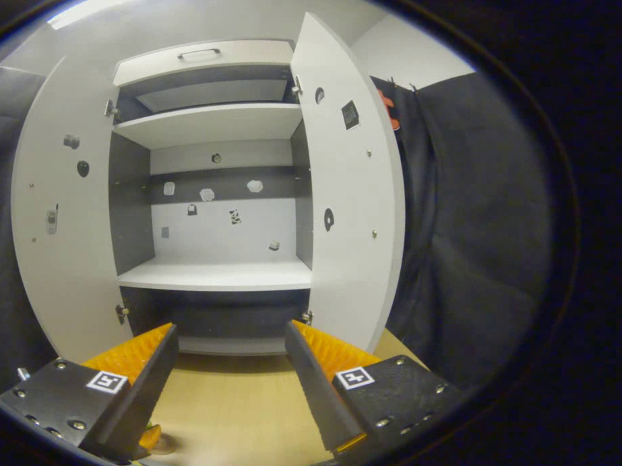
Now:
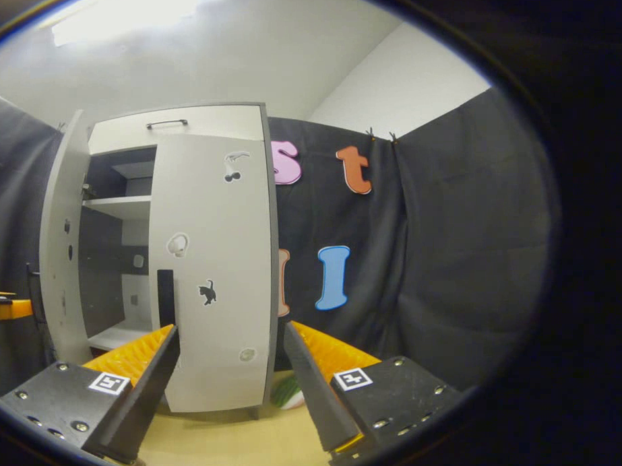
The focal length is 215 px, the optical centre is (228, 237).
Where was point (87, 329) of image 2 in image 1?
[117, 266]
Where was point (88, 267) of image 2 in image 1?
[118, 194]
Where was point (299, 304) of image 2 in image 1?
hidden
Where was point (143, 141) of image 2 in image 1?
[175, 67]
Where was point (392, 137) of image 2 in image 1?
[413, 87]
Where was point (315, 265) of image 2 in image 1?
hidden
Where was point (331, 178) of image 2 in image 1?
hidden
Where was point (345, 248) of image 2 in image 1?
hidden
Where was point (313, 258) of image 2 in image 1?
hidden
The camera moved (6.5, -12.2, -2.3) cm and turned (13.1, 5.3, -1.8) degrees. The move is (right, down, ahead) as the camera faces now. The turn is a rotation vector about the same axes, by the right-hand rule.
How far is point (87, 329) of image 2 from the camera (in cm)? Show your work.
Match in image 1: (117, 266)
Lens distortion: too large to triangulate
Depth by eye ≈ 46.2 cm
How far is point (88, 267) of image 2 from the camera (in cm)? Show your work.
Match in image 1: (118, 194)
Lens distortion: too large to triangulate
Depth by eye ≈ 51.5 cm
